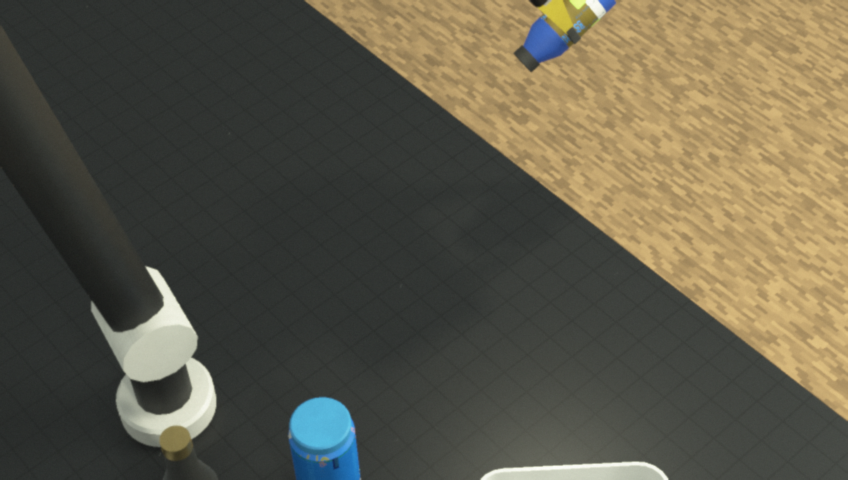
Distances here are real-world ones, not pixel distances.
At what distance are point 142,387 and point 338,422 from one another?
25.2cm

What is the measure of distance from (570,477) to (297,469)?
1.001 feet

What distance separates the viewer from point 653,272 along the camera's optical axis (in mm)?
1780

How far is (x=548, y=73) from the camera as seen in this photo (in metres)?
3.25

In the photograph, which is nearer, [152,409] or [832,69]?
[152,409]

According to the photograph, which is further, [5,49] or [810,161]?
[810,161]

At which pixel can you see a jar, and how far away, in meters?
(323,441), 1.459 meters

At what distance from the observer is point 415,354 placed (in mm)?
1708

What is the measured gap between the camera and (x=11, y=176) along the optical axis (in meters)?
1.28

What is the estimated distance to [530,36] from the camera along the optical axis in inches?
61.27

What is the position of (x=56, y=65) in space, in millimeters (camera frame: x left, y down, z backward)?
(537, -255, -2058)

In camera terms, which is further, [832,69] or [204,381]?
[832,69]

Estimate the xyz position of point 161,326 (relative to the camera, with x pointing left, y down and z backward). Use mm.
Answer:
(276, 91, -1484)

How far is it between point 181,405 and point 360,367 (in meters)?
0.22

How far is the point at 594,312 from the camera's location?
1742mm

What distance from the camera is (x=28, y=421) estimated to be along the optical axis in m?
1.66

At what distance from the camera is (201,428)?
1636mm

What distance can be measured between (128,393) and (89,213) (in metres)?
0.36
